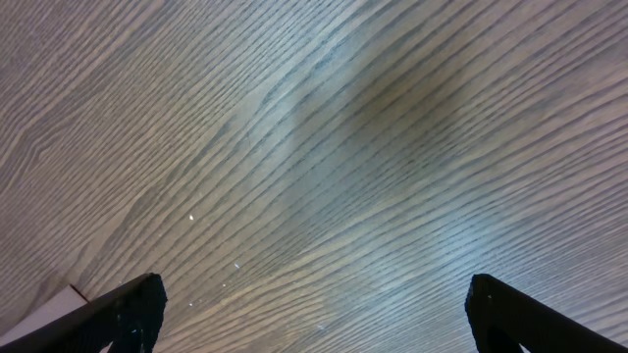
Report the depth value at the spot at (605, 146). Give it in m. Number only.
0.210
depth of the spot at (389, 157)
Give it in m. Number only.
0.231
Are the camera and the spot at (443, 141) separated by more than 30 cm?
no
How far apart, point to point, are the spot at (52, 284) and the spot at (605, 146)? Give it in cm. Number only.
49.1
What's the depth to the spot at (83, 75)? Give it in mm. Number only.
242
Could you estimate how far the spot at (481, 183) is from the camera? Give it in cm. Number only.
22.9
